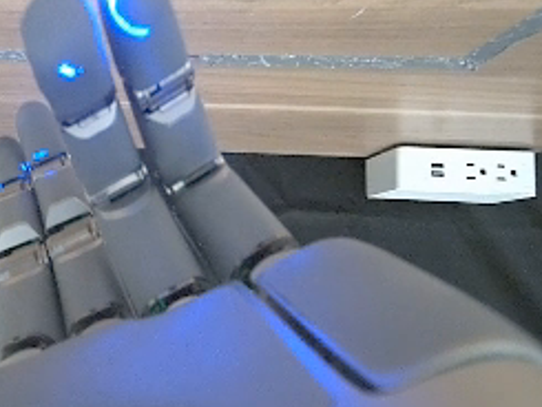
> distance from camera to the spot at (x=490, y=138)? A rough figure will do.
0.59m
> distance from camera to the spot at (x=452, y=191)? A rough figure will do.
0.62m
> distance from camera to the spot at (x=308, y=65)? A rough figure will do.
0.38m
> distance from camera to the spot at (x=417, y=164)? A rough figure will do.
0.60m
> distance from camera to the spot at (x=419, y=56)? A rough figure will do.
0.38m
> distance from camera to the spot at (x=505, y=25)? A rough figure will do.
0.35m
